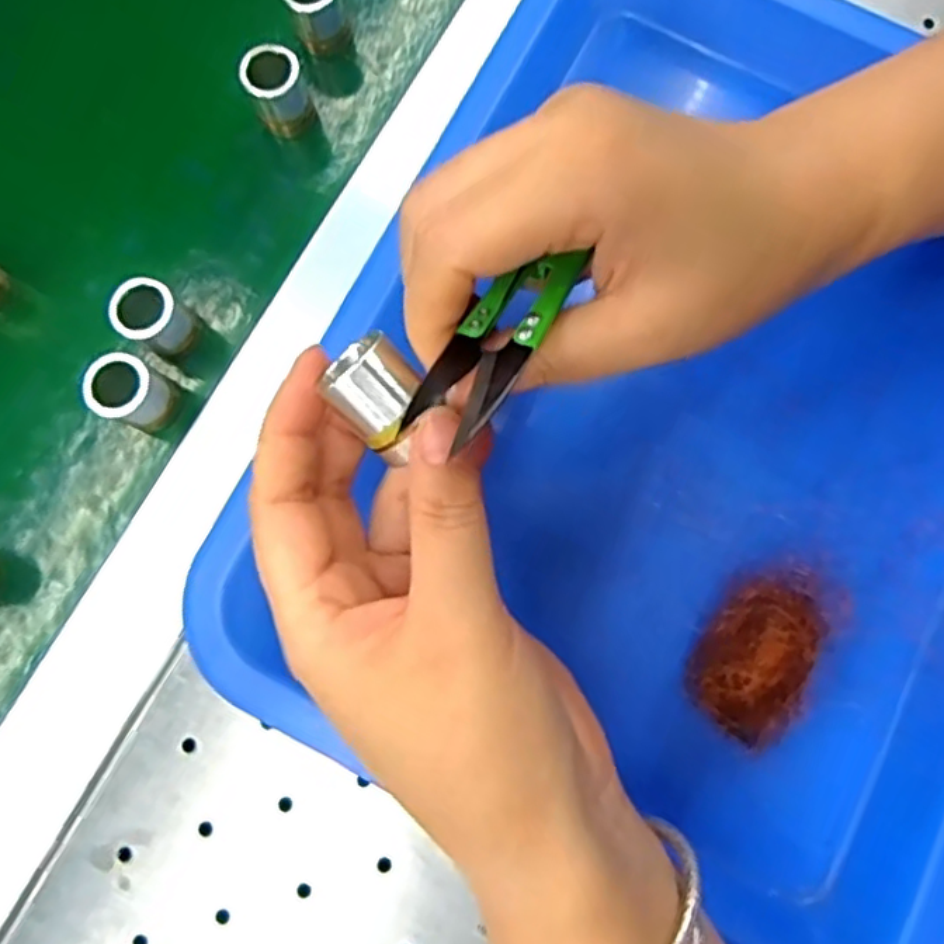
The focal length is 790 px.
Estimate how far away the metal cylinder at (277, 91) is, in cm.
32.1
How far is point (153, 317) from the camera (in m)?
0.287
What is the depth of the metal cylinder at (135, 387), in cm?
29.1
